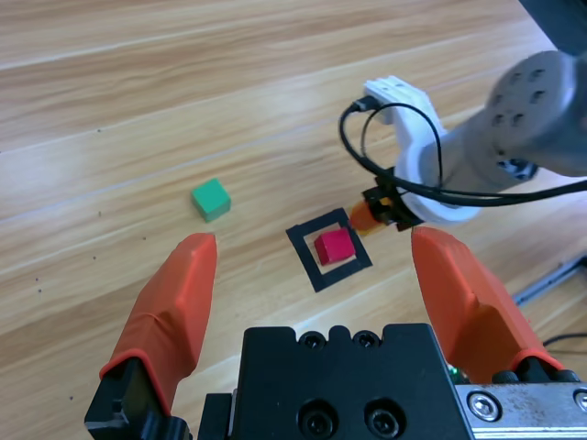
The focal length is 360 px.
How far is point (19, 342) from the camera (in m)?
0.43
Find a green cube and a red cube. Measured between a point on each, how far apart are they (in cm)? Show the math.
Green cube: at (211, 197), depth ≈ 49.5 cm
Red cube: at (333, 245), depth ≈ 51.4 cm
Gap across the image ≈ 18.2 cm
Depth gap = 51.4 - 49.5 = 1.9 cm
Distance = √(gap across the image² + depth gap²) = √(18.2² + 1.9²) = 18.3 cm
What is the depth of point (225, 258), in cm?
51.1
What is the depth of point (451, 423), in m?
0.06
